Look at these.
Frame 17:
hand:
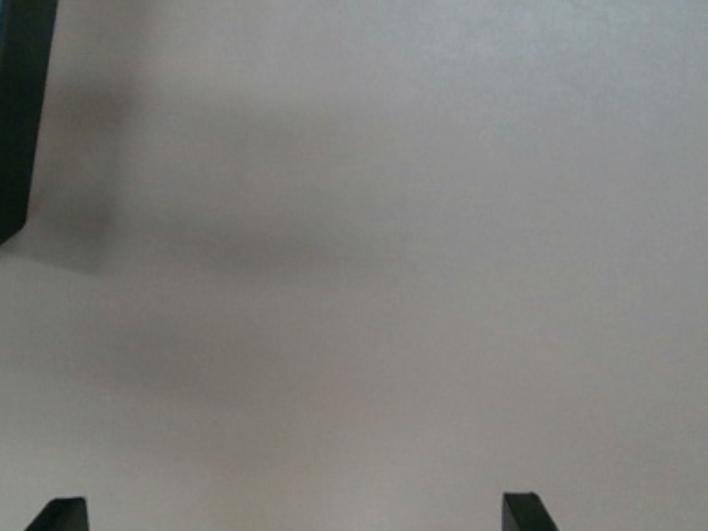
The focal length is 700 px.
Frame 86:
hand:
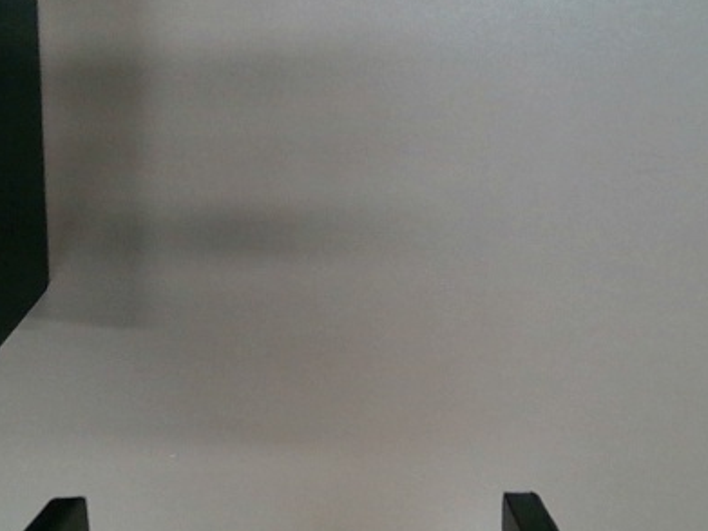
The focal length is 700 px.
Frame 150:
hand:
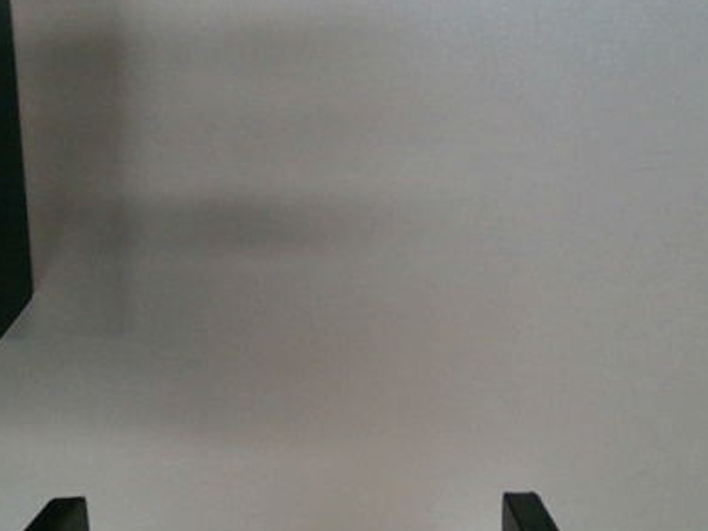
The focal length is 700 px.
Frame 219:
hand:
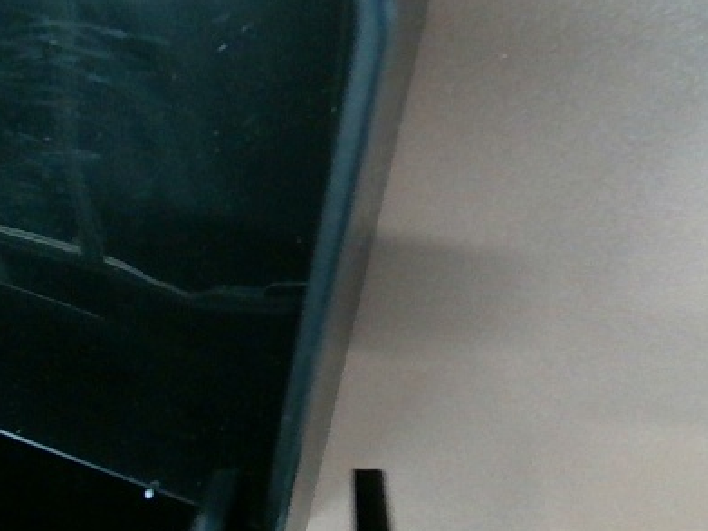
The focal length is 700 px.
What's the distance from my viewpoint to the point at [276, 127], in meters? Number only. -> 0.197
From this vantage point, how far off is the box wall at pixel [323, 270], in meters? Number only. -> 0.093
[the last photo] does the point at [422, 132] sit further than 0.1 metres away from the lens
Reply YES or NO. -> YES
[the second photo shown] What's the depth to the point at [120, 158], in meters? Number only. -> 0.485
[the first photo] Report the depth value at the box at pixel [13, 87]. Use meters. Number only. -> 0.490
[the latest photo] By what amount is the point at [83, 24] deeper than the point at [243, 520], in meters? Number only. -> 0.041
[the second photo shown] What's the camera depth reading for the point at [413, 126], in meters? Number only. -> 0.466
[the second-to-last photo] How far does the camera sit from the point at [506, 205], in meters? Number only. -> 0.463
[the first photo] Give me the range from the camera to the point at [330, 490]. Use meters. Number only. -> 0.652
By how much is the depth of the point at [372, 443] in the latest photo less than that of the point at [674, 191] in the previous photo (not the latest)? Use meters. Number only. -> 0.209
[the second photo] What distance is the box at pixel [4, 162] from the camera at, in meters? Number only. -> 0.425
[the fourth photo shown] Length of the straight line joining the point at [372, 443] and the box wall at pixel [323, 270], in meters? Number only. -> 0.164
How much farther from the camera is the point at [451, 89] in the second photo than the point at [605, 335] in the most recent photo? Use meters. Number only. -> 0.254
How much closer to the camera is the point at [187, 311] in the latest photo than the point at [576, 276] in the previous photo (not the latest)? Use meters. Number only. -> 0.244
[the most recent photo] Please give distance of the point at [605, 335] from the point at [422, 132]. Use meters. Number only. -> 0.079
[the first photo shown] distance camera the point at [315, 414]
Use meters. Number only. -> 0.629
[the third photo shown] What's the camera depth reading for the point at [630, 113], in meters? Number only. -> 0.436
